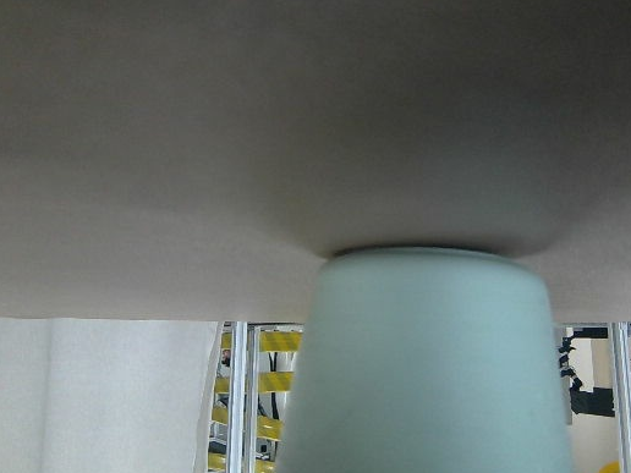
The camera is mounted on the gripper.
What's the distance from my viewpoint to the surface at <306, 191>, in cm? ~8.2 cm
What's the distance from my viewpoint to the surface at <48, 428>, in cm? ~118.4 cm
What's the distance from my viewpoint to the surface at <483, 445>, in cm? ~9.4 cm
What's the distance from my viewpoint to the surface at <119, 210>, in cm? ~9.8 cm
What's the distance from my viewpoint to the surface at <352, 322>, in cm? ~11.0 cm
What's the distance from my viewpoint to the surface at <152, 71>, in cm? ~4.7 cm
